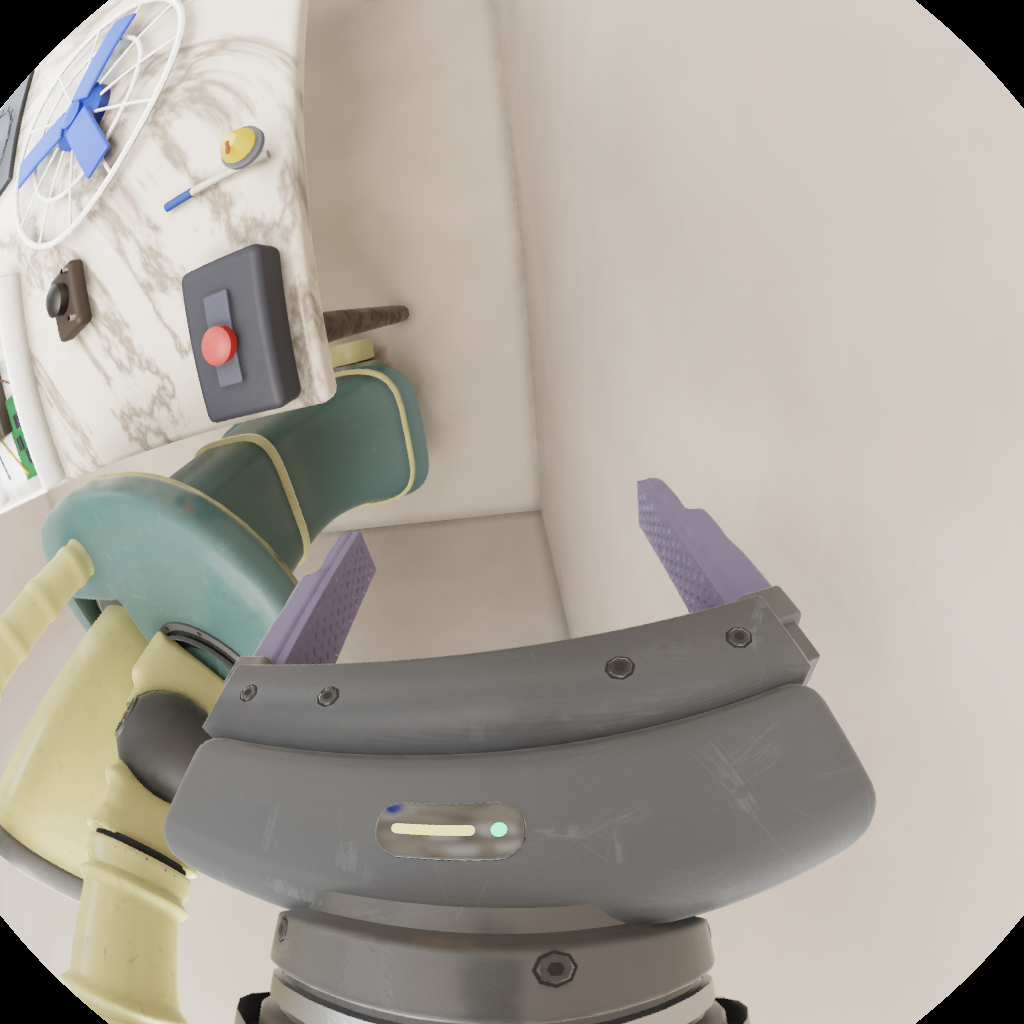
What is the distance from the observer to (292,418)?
26.46 inches

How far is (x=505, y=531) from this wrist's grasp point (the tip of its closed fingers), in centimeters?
107.3

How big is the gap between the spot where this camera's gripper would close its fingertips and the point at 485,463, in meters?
1.084

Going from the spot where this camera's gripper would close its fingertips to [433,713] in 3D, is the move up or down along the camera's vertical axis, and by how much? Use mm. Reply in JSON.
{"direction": "down", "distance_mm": 25}

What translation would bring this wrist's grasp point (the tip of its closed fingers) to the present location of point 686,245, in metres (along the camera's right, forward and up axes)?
(0.095, 0.003, 0.143)

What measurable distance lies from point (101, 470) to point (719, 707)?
7.151ft

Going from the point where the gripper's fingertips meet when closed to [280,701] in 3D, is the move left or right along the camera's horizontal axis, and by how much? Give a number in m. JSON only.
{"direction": "left", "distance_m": 0.038}

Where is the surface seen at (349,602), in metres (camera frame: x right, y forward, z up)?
(-0.059, 0.131, -0.033)

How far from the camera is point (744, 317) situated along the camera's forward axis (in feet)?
0.420

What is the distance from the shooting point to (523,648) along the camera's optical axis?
64 millimetres

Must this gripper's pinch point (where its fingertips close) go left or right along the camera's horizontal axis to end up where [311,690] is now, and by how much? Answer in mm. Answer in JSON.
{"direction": "left", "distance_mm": 32}

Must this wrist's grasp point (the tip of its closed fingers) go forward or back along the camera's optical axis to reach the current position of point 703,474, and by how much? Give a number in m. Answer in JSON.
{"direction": "forward", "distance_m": 0.038}

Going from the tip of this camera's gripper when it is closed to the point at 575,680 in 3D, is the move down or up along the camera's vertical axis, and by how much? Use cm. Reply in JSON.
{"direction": "down", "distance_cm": 1.9}

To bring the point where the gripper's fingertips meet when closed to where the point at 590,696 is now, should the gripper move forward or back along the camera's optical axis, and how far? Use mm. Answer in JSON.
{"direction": "back", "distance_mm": 100}

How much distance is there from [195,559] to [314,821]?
304 millimetres

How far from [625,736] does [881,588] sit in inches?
3.79

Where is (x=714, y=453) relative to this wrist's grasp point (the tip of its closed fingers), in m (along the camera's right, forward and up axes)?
(0.106, 0.024, 0.035)

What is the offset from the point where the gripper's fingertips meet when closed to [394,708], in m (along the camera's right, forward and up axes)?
(-0.014, -0.096, -0.025)

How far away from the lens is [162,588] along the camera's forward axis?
254 mm

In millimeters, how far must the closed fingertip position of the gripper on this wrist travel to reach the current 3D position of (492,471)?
1094
